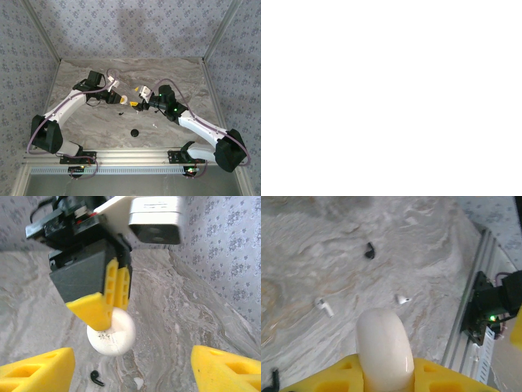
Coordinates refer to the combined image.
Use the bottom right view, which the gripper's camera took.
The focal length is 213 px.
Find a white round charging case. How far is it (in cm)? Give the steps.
Position in the image: (383, 340)
Edge pixels: (362, 368), (412, 359)
Size in the image = √((412 - 362)² + (368 - 359)²) = 51 px
True size ≈ 1.9 cm
Depth = focal length × true size / size in the image = 213 × 1.9 / 51 = 7.9 cm
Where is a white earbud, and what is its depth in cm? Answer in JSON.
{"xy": [324, 306], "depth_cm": 28.0}
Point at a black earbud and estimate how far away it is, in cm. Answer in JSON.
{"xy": [370, 252], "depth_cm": 34.6}
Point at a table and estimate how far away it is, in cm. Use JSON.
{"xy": [275, 210], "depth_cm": 27.9}
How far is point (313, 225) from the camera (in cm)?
30.6
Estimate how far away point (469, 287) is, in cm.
51.8
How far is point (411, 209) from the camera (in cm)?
46.3
